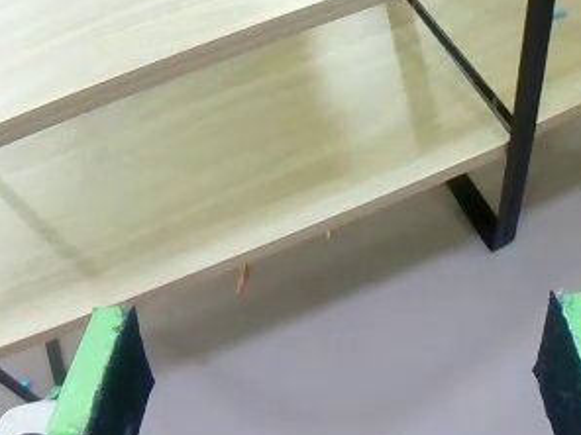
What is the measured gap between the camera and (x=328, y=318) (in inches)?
23.79

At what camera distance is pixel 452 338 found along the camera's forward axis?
0.578 m

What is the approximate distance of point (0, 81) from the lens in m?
0.323

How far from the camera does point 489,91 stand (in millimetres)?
502

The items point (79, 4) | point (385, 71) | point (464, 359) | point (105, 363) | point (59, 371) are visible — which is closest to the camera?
point (105, 363)

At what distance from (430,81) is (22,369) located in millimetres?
437

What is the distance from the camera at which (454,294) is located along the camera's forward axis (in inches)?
23.53

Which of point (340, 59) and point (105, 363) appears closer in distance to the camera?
point (105, 363)

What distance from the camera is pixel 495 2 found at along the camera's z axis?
0.551m

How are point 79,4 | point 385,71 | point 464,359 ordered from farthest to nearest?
point 464,359 → point 385,71 → point 79,4

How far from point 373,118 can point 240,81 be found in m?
0.112

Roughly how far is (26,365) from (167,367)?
137 millimetres

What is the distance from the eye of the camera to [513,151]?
1.585 feet

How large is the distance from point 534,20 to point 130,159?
0.998 feet

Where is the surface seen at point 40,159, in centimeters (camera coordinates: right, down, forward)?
(-19.6, -4.2, 53.4)

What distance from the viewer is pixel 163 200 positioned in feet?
1.631

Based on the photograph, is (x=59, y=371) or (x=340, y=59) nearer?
(x=340, y=59)

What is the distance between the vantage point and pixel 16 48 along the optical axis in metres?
0.335

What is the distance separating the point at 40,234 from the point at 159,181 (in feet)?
0.317

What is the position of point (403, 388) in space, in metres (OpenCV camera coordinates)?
(0.090, 0.140, 0.563)

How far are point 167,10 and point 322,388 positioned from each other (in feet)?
1.152

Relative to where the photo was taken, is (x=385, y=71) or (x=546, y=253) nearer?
(x=385, y=71)

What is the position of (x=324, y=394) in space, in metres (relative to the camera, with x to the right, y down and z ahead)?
(0.027, 0.145, 0.570)
